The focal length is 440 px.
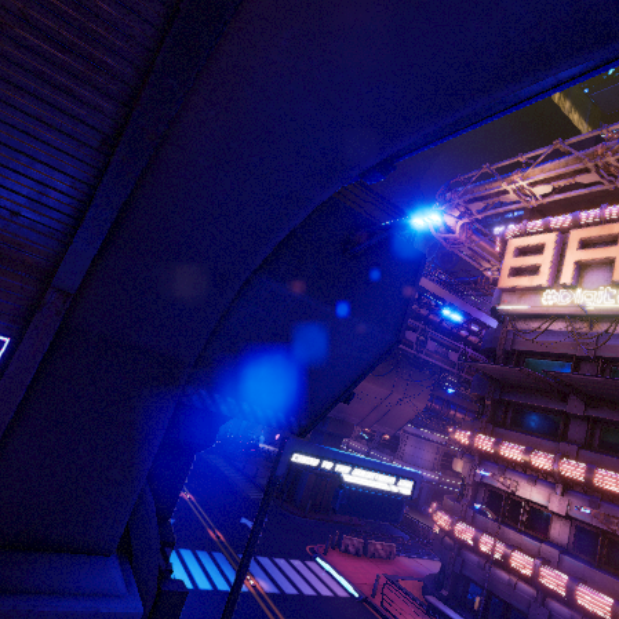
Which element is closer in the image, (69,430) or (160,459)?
(69,430)

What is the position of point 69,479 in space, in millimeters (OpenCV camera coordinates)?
(-4335, 3099, 8891)

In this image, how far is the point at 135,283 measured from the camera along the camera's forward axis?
8870 mm

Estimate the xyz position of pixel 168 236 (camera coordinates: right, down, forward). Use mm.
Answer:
(-2489, -1346, 8321)

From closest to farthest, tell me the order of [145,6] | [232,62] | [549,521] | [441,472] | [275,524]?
[145,6] < [232,62] < [549,521] < [275,524] < [441,472]

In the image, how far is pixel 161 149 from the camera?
6884 millimetres

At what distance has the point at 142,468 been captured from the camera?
946 cm

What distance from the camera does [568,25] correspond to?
3.26 meters

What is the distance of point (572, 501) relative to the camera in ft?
64.3

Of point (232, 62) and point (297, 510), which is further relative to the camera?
point (297, 510)

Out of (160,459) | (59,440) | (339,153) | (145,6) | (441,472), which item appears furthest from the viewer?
(441,472)

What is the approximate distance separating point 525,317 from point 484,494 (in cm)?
1028

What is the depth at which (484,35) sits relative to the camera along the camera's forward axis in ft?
12.2

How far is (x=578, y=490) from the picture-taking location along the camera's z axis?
19689mm

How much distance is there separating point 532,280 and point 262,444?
168 ft

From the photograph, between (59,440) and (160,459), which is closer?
(59,440)

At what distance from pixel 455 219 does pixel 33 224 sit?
29957 mm

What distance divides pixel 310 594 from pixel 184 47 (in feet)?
78.3

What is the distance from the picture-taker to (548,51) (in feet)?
11.8

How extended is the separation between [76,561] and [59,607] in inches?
29.8

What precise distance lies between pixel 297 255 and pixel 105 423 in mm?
5268

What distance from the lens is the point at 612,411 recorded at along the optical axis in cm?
1938

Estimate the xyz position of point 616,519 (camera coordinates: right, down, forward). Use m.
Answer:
(13.13, 8.92, 17.75)
